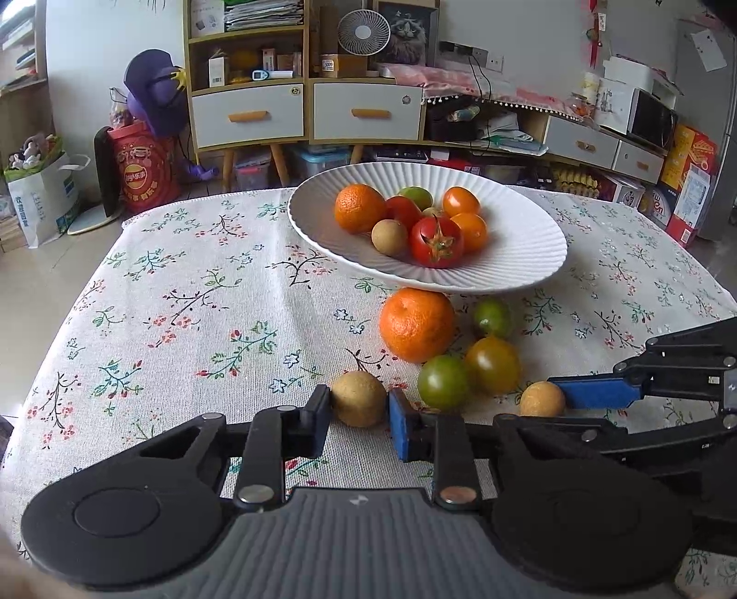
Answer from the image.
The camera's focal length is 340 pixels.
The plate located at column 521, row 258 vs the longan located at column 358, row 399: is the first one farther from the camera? Yes.
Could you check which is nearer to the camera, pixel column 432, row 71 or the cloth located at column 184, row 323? The cloth located at column 184, row 323.
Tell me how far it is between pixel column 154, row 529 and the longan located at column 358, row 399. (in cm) ~10.9 centimetres.
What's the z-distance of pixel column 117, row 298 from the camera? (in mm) ~219 millimetres.
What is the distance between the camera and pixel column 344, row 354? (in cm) ~19.1 centimetres.
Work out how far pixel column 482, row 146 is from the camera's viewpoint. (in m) ~1.076 metres.
